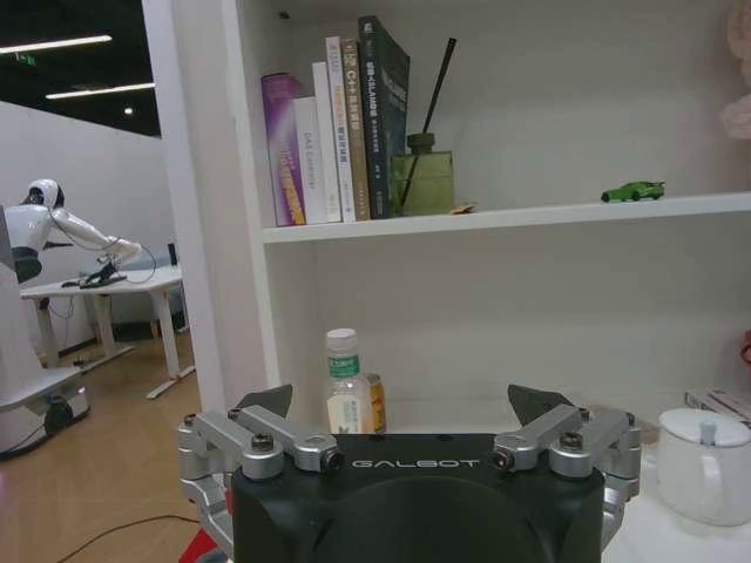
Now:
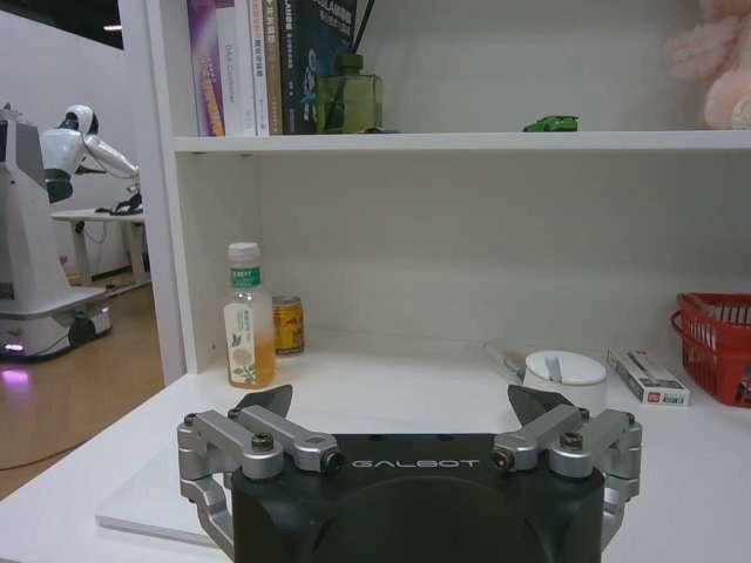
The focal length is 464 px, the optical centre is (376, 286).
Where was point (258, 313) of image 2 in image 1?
[362, 402]
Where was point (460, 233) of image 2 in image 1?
[525, 293]
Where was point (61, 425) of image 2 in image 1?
[53, 529]
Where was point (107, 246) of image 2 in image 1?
[73, 321]
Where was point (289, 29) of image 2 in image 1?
[373, 116]
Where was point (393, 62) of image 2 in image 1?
[447, 135]
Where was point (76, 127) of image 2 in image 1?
[42, 202]
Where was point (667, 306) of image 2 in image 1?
[731, 343]
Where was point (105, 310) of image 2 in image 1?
[81, 390]
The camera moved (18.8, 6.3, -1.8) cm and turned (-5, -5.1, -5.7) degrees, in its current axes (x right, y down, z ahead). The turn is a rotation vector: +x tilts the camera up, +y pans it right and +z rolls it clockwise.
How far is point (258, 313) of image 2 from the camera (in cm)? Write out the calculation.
Same point in image 1: (362, 402)
Lens distortion: small
With the camera's turn undone = (362, 402) rotated by (5, 5.1, 5.7) degrees = (394, 360)
Shift in x = 394 - 258 = 136 px
Pixels from centre = 394 - 376 = 18 px
Depth = (focal length · move right - pixels from centre · move ahead) / shift = (464 · 18.8 - 18 · (-1.8)) / 136 = (8723.2 - (-32.4)) / 136 = 8755.6 / 136 = 64.4 cm
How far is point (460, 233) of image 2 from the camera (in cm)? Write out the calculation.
Same point in image 1: (525, 293)
Lens distortion: small
With the camera's turn undone = (525, 293) rotated by (5, 5.1, 5.7) degrees = (573, 269)
Shift in x = 573 - 460 = 113 px
Pixels from centre = 573 - 376 = 197 px
Depth = (focal length · move right - pixels from centre · move ahead) / shift = (464 · 18.8 - 197 · (-1.8)) / 113 = (8723.2 - (-354.6)) / 113 = 9077.8 / 113 = 80.3 cm
